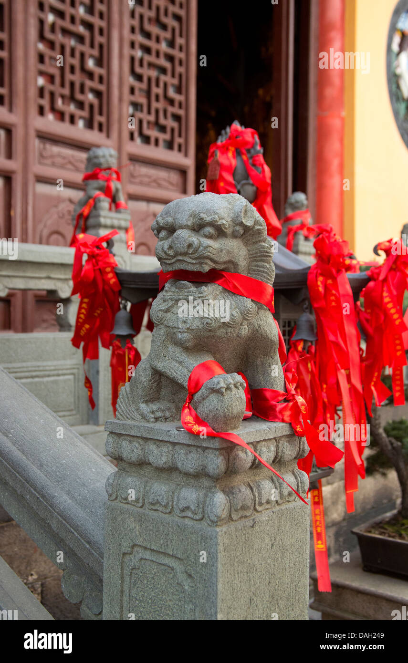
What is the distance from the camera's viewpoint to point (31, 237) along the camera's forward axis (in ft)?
15.5

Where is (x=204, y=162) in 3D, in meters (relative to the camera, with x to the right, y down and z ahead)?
(0.00, -2.92, 10.52)

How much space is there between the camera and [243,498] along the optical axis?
5.18ft

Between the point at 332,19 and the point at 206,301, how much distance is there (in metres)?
6.44

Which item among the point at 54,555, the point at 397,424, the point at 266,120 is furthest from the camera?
the point at 266,120

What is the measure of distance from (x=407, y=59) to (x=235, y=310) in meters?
7.46

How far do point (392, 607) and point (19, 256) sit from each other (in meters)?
2.89

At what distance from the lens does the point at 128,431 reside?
1.70 meters

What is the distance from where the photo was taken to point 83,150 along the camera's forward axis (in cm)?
507

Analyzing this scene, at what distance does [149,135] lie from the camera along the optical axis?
5.48m

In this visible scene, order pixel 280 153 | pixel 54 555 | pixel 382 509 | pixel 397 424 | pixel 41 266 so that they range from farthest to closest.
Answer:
pixel 280 153
pixel 382 509
pixel 397 424
pixel 41 266
pixel 54 555

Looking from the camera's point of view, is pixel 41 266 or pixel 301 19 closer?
pixel 41 266

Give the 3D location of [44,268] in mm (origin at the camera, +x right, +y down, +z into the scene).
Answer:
(-935, -368, 3568)

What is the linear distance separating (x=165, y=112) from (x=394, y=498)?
406cm

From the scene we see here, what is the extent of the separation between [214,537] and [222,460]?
191mm

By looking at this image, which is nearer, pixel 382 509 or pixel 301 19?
pixel 382 509

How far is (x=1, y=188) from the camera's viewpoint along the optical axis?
4.60m

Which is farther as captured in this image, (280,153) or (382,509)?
(280,153)

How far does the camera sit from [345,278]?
8.74 ft

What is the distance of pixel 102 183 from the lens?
12.5ft

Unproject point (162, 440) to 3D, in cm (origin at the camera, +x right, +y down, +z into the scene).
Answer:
(-11, 29, 162)

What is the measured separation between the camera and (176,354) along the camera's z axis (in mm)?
1724

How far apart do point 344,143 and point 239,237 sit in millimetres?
5764
